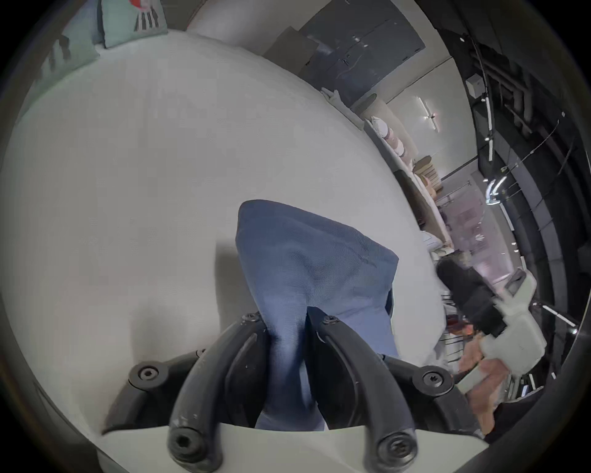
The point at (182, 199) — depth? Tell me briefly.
About 144 millimetres from the camera.
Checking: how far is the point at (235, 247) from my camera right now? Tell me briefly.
I'd estimate 159 millimetres.
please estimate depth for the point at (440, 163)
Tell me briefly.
The depth is 3448 millimetres.
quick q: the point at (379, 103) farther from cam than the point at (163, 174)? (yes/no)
yes
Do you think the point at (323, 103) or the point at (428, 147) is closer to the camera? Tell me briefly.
I'd say the point at (323, 103).
